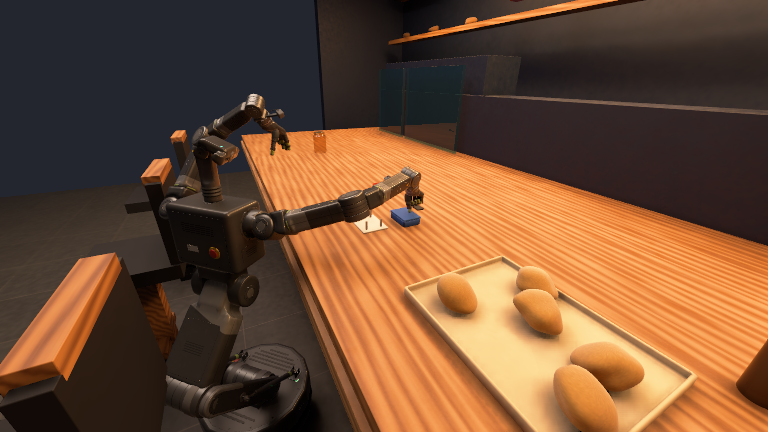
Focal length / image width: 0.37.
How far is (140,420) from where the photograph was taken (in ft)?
2.320

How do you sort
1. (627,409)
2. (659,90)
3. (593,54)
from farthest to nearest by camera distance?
(593,54) → (659,90) → (627,409)

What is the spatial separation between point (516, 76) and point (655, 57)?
1229 mm

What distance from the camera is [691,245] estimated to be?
1230 millimetres

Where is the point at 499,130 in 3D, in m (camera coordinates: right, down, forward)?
(0.904, -0.669, 2.336)

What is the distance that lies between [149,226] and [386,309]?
3.990 m

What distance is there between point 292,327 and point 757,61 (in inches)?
150.66

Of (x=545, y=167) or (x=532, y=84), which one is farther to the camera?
(x=532, y=84)

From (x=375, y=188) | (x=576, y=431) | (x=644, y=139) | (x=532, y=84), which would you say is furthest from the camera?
(x=532, y=84)

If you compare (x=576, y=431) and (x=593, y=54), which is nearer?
(x=576, y=431)

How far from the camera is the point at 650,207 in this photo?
1.564 meters

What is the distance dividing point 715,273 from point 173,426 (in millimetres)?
2483

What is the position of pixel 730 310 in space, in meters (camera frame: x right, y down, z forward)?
(1.019, 0.278, 0.878)

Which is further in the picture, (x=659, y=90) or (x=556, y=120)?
(x=659, y=90)

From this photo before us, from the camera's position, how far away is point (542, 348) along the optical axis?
73.1cm

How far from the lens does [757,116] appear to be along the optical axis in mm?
1197

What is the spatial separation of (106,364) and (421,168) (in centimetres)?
197.6

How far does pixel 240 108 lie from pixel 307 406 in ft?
4.829

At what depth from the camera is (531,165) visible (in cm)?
214.1

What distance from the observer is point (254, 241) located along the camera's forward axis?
1.144 meters

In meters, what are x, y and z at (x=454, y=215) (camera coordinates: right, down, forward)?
(0.349, -0.002, 1.476)

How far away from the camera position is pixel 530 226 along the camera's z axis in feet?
4.508

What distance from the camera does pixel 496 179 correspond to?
203.3 centimetres
